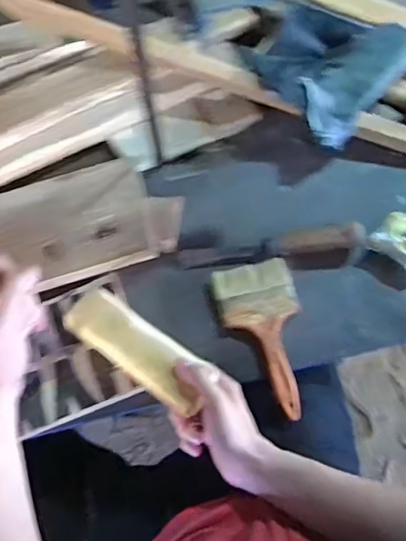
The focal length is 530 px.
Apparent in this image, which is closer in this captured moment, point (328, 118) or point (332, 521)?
point (332, 521)

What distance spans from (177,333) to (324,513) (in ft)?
0.827

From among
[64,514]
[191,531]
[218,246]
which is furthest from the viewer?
[218,246]

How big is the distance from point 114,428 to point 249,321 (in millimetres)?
787

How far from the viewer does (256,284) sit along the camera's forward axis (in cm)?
64.0

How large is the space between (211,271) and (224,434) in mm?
210

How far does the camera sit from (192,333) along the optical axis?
0.619m

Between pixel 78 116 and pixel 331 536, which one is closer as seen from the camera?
pixel 331 536

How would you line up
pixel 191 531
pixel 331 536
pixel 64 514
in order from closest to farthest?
pixel 331 536, pixel 191 531, pixel 64 514

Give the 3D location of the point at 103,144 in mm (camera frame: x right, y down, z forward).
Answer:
(-139, -175, 751)

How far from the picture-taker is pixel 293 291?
634 millimetres

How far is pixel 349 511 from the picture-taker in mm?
460

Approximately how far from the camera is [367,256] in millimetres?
663

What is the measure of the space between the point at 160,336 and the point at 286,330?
148 mm

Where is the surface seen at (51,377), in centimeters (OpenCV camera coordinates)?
(-17.0, 12.0, 59.4)

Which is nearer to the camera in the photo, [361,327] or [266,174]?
[361,327]

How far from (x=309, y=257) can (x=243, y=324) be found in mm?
119

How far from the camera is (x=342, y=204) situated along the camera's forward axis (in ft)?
2.370

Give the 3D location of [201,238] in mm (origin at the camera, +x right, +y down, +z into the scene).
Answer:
(-2, -41, 692)

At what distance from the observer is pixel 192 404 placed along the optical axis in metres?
0.531

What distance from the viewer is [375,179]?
2.378 ft

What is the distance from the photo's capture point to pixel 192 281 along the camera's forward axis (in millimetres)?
649

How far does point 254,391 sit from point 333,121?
0.363 metres
